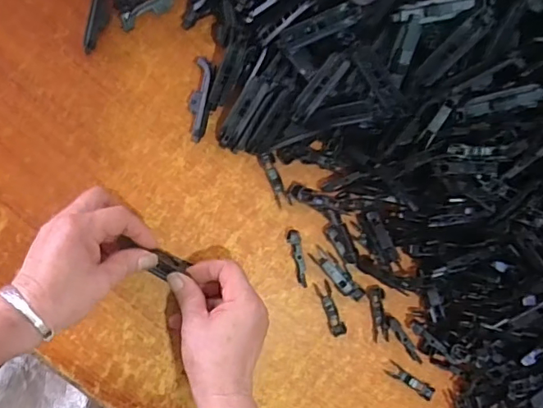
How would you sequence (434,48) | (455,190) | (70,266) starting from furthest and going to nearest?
1. (455,190)
2. (434,48)
3. (70,266)

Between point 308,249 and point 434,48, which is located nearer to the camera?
point 434,48

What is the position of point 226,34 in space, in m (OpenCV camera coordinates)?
(-0.040, -0.153, 0.455)

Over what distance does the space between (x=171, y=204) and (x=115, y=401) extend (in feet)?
0.624

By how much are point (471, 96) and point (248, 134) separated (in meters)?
0.196

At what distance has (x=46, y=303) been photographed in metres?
0.354

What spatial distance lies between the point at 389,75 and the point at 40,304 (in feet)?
1.084

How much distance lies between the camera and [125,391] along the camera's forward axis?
46.0cm

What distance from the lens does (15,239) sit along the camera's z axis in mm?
444

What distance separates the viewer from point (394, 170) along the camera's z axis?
0.461 meters

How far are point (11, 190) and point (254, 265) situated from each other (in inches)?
9.14

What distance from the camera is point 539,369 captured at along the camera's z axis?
0.480 metres

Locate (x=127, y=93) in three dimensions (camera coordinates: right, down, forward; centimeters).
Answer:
(-13.3, -10.2, 46.3)

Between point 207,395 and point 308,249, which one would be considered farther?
point 308,249

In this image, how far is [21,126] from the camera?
444mm

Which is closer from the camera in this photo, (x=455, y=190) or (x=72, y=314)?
(x=72, y=314)

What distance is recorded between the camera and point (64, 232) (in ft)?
1.226

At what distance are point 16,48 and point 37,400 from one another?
358 mm

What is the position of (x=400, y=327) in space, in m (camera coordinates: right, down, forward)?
(0.130, 0.124, 0.508)

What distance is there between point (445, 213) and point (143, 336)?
0.306 metres

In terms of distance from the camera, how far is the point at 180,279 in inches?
17.32

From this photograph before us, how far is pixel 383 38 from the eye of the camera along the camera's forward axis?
0.429 meters

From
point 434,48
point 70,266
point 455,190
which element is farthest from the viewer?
point 455,190
